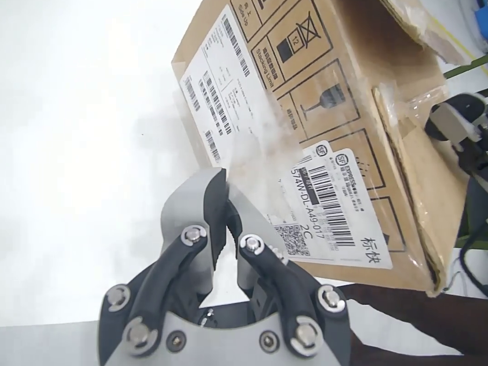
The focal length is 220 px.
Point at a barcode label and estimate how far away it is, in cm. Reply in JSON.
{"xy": [226, 20], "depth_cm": 15.4}
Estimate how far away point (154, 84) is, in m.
0.28
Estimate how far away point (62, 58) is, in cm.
23.5
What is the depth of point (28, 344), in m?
0.20
